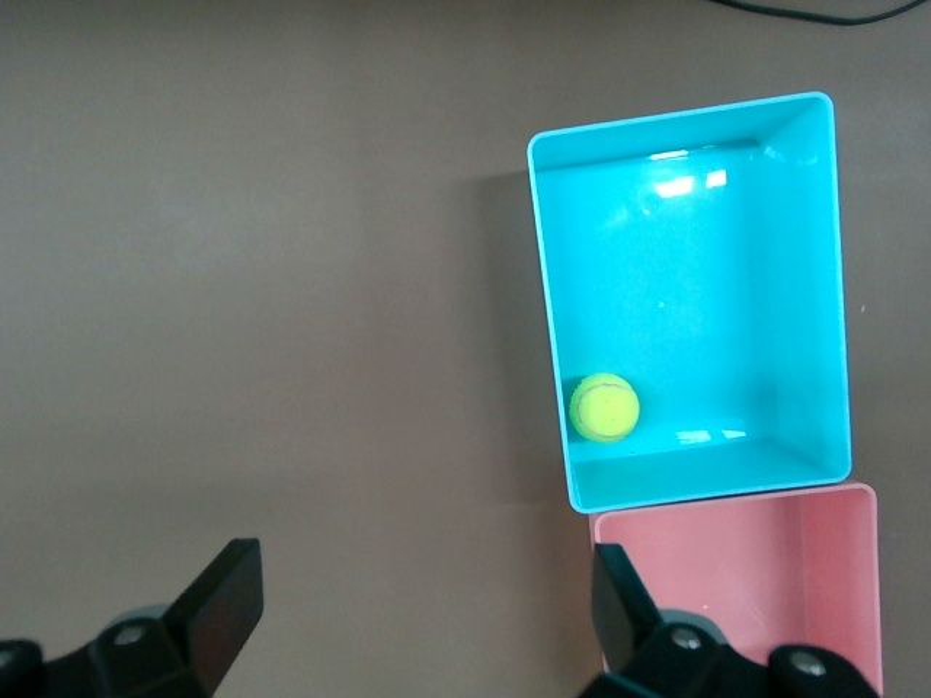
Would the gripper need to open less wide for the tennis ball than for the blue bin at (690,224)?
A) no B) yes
B)
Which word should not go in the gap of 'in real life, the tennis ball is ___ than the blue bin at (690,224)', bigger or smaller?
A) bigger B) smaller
A)
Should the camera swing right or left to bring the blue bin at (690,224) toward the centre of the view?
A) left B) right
B)
